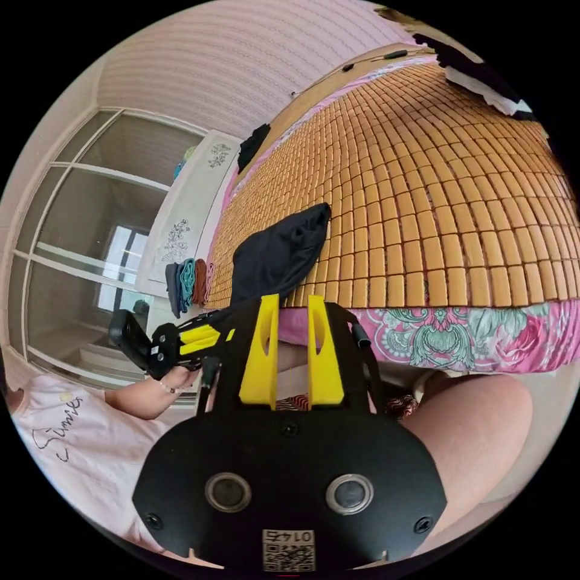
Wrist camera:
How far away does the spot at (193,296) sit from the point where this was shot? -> I'd estimate 76.1 cm.
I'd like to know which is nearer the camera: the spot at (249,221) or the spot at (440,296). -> the spot at (440,296)
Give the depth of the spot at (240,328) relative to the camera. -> Approximately 8.6 cm.
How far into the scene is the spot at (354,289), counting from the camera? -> Roughly 20.8 cm from the viewpoint.
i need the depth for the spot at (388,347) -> 17.1 cm or so.
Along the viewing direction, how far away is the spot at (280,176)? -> It's 45.8 cm away.
